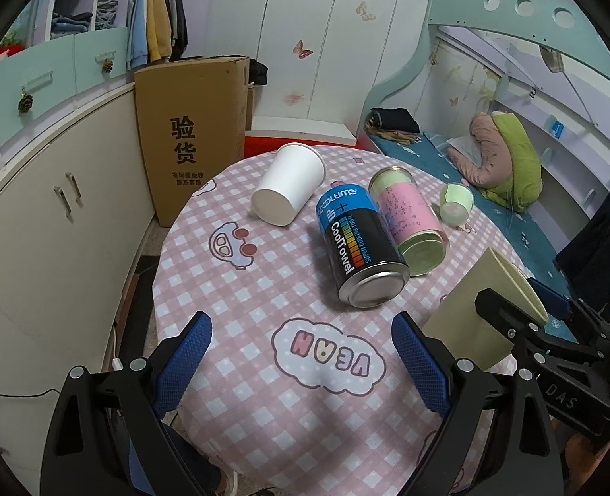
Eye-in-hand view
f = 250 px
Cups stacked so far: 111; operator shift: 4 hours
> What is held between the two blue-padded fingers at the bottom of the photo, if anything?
Nothing; they are open
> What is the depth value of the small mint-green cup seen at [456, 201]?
312 millimetres.
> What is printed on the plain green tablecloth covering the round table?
The tablecloth is not plain green; it is pink and white checked, with cartoon designs printed on it.
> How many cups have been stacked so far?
111 cups
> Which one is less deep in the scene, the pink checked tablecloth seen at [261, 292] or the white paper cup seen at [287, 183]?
The pink checked tablecloth sits closer.
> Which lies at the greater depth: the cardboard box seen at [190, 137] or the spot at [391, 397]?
The cardboard box seen at [190, 137], by depth.
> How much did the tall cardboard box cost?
The price of the box cannot be determined from the photo.
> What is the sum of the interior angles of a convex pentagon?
The interior angles of a convex pentagon sum to 540 degrees.
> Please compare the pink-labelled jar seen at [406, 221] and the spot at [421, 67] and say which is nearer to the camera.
The pink-labelled jar seen at [406, 221] is closest.
